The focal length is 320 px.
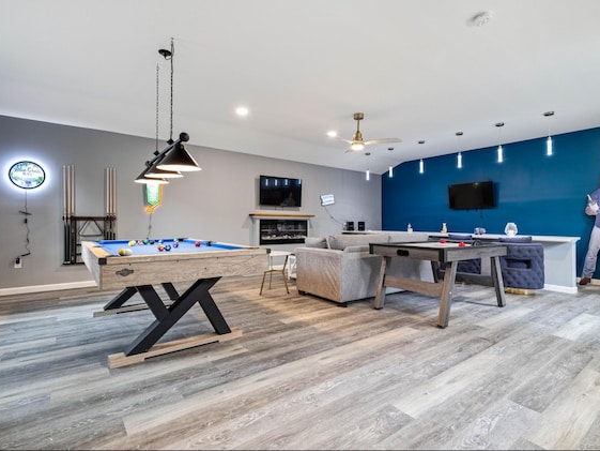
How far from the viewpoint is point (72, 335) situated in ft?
10.0

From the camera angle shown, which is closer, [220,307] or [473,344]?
[473,344]

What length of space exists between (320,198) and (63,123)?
5376 mm

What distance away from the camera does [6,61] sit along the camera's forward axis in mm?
3457

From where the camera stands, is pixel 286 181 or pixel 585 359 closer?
pixel 585 359

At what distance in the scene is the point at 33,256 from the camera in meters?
4.89

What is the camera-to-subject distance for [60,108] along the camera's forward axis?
467 cm

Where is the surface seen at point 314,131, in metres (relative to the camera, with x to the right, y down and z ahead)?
(0.28, -1.78, 6.03)

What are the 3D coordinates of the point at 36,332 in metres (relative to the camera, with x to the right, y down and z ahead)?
(-2.58, 1.05, 3.14)

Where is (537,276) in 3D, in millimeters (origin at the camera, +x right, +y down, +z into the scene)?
(3509, 758, 4712)

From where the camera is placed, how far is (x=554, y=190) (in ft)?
20.1

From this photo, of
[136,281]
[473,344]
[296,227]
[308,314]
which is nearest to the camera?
[136,281]

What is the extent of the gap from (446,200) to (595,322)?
4754 mm

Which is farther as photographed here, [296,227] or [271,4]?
[296,227]

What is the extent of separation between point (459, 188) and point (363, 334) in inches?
229

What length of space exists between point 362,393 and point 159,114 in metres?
4.94

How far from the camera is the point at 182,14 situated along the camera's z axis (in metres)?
2.64

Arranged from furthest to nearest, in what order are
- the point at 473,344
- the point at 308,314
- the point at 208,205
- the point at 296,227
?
the point at 296,227, the point at 208,205, the point at 308,314, the point at 473,344

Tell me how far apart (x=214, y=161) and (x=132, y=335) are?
165 inches

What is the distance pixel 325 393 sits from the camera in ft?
6.73

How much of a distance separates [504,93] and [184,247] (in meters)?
4.51

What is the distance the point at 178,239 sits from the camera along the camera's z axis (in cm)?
456

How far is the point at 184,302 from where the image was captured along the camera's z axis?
9.41ft
